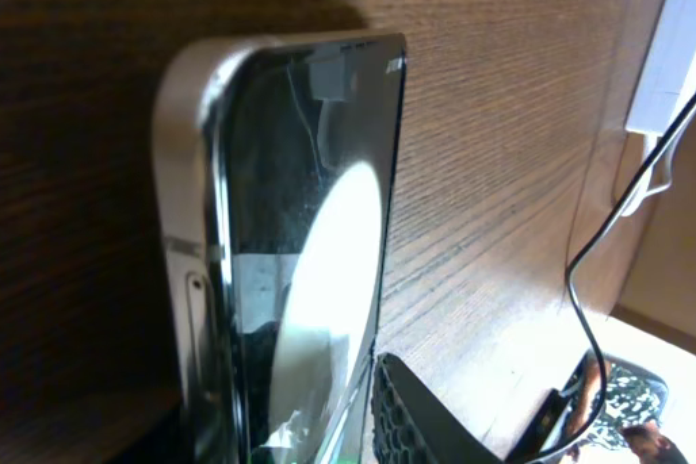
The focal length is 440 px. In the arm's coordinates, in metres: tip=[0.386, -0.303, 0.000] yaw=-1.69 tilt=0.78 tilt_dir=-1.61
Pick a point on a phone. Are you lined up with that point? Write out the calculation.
Phone: at (278, 112)
Going straight down, the gripper lands at: (314, 376)
Gap right in the image ≈ -0.014 m
Gap up in the image ≈ 0.059 m
Image right, in the arm's axes = (cos(yaw), sin(yaw)) = (cos(-1.69), sin(-1.69)) = (-0.119, -0.993)
Image up, in the arm's axes = (-sin(yaw), cos(yaw)) = (0.993, -0.119)
Move = gap right × image right + gap up × image up = -0.014 × (-0.119, -0.993) + 0.059 × (0.993, -0.119) = (0.060, 0.007) m
Goal = tip + move = (0.386, -0.303) + (0.060, 0.007) = (0.446, -0.296) m
Length of the move = √(0.060² + 0.007²) = 0.060 m
Lined up (within 0.02 m)? 0.060 ≥ 0.02, so no
